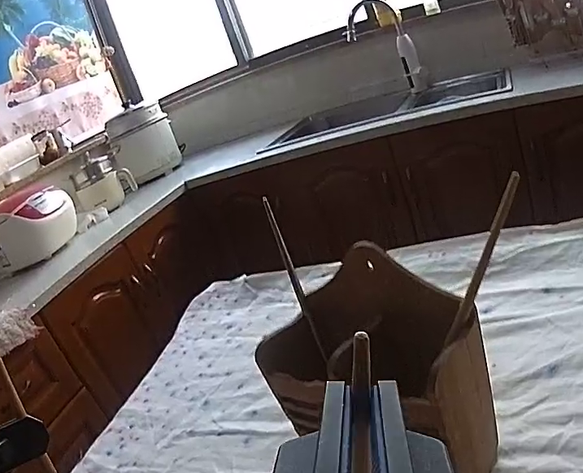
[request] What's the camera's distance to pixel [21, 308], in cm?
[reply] 107.4cm.
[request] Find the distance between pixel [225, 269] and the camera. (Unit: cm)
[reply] 177.6cm.
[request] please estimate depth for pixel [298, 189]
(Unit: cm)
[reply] 152.8cm.
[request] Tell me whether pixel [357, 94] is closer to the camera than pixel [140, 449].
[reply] No.
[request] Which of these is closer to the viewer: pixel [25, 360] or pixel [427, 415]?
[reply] Pixel [427, 415].
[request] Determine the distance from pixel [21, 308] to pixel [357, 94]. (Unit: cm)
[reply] 143.6cm.
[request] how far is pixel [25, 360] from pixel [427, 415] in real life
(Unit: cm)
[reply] 107.6cm.
